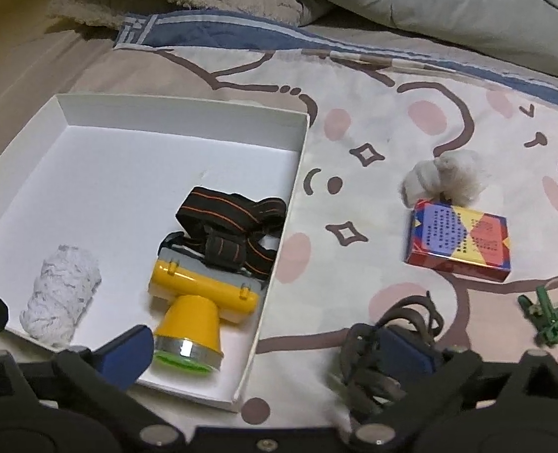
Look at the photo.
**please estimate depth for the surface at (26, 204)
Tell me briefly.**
Depth: 344mm.

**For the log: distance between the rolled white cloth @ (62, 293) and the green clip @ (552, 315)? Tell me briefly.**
Around 385mm, point to point.

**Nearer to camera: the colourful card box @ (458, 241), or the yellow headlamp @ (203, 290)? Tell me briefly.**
Going with the yellow headlamp.

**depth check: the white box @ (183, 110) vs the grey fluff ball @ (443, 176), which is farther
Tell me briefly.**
The white box is farther.

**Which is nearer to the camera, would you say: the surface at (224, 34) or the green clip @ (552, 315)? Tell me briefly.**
The green clip @ (552, 315) is the nearer one.

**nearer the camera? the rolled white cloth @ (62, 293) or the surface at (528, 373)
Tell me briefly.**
the surface at (528, 373)

